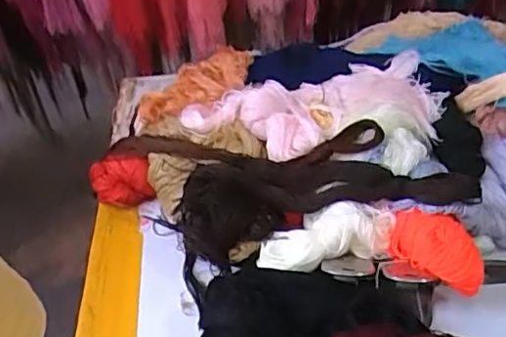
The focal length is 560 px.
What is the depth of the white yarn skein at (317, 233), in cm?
61.6
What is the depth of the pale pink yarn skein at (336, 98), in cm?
71.8
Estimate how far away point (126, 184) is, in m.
0.697
